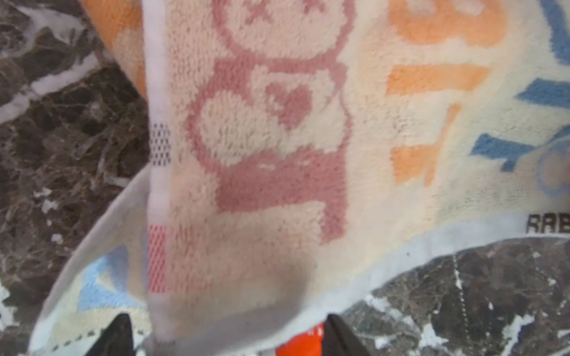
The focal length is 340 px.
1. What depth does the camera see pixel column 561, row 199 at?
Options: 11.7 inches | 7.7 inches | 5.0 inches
7.7 inches
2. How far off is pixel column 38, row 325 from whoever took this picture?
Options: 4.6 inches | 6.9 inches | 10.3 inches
4.6 inches
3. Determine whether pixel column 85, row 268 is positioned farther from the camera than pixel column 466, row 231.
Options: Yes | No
No
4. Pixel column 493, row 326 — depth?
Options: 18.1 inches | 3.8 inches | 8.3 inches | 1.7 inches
8.3 inches
